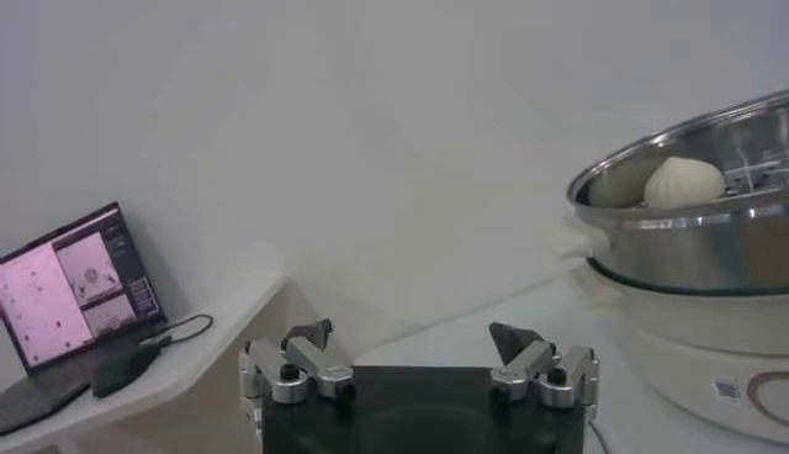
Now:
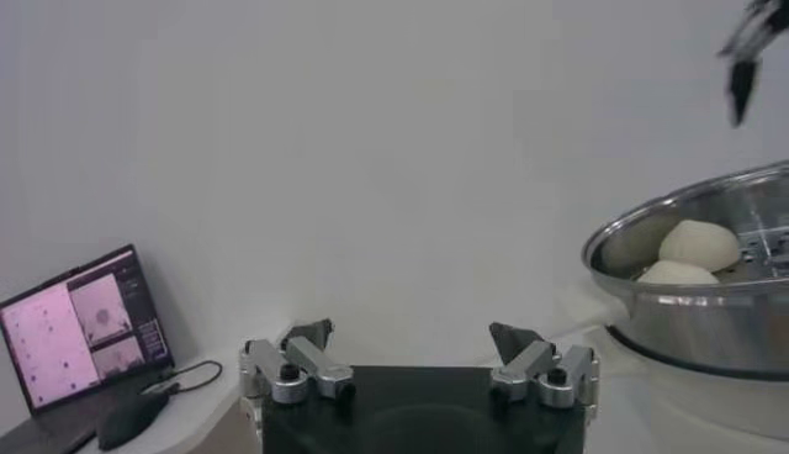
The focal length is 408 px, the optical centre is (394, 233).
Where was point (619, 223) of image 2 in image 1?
[606, 163]
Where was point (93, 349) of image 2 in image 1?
[84, 308]
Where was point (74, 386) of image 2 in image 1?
[68, 345]
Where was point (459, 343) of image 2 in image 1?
[448, 294]
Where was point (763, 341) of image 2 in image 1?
[738, 258]
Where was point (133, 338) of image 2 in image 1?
[124, 296]
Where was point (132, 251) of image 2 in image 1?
[117, 208]
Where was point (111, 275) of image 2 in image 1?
[97, 234]
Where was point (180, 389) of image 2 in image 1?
[172, 340]
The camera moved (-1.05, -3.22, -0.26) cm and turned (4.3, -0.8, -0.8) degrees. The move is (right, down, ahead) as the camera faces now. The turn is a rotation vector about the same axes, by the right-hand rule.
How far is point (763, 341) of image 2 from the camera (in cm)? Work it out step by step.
In image 1: (738, 258)
Lens distortion: small
With the camera's turn undone = (738, 258) rotated by (-4.3, 0.8, 0.8) degrees = (750, 294)
Parallax in y = 294 − 341 = -47 px
Pixels from centre = 294 − 233 = 61 px
Depth = (focal length × move down − pixels from centre × move ahead) ÷ parallax = (408 × (-3.22) − 61 × (-0.26)) ÷ (-47) = (-1313.76 − (-15.86)) ÷ (-47) = -1297.9 ÷ (-47) = 27.6 cm
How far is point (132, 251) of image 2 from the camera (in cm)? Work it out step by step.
In image 1: (117, 208)
Lens distortion: small
With the camera's turn undone = (117, 208) rotated by (-4.3, 0.8, 0.8) degrees = (126, 235)
Parallax in y = 235 − 251 = -16 px
Pixels from centre = 235 − 233 = 2 px
Depth = (focal length × move down − pixels from centre × move ahead) ÷ parallax = (408 × (-3.22) − 2 × (-0.26)) ÷ (-16) = (-1313.76 − (-0.52)) ÷ (-16) = -1313.24 ÷ (-16) = 82.1 cm
